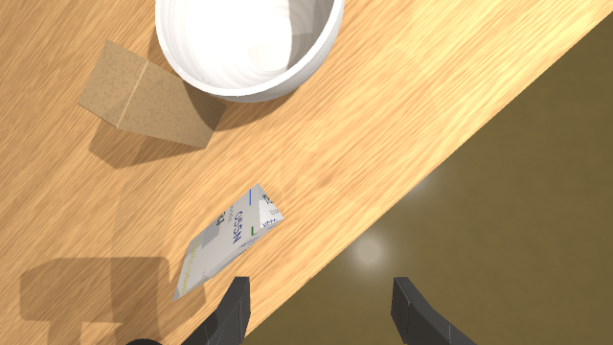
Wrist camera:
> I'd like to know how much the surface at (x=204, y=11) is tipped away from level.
56 deg
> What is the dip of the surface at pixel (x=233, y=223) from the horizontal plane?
52 deg
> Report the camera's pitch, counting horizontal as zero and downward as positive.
77 deg
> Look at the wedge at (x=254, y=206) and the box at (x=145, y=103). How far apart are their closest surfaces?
6.0cm
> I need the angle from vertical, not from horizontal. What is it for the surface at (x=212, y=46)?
42 deg
